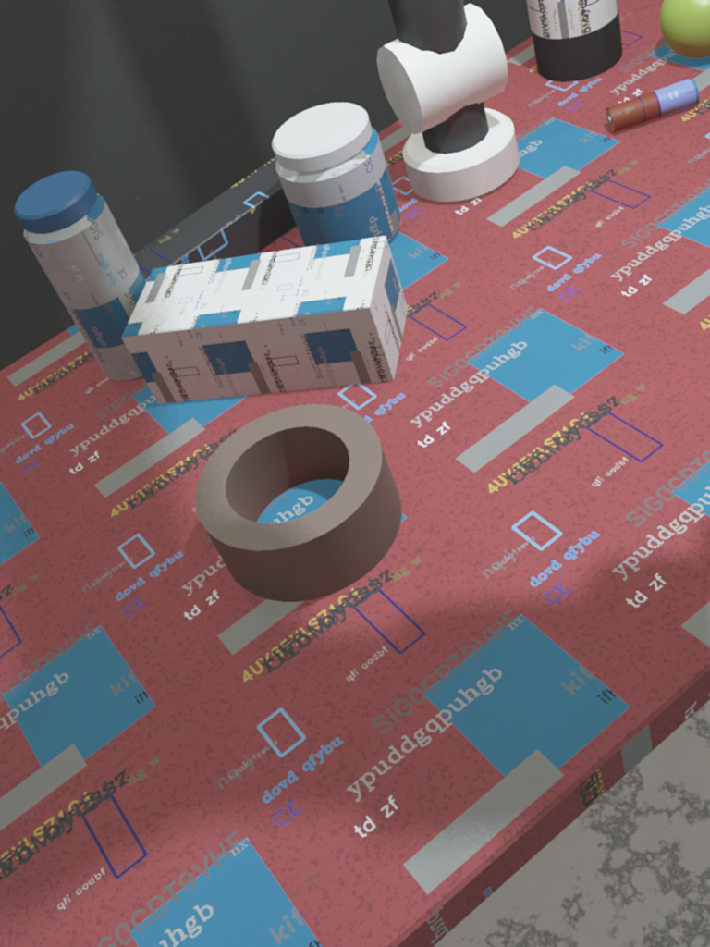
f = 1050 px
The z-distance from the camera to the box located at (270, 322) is 0.690 m.
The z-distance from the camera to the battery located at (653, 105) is 0.830 m.
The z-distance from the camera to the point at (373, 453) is 0.599 m.
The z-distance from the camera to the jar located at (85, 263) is 0.714 m.
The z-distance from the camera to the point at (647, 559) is 0.557 m.
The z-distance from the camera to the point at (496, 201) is 0.827 m.
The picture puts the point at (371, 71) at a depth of 1.257 m.
